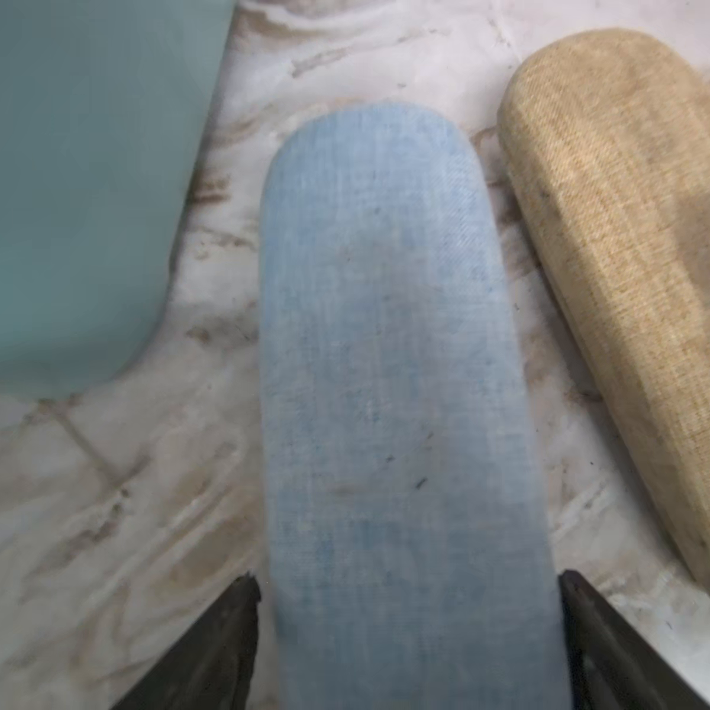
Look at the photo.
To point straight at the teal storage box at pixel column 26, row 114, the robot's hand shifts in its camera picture up.
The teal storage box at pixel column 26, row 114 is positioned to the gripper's left.
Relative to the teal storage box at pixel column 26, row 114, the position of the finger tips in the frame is lower.
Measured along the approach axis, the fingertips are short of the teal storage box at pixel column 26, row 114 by 9 mm.
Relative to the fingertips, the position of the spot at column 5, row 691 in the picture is lower.
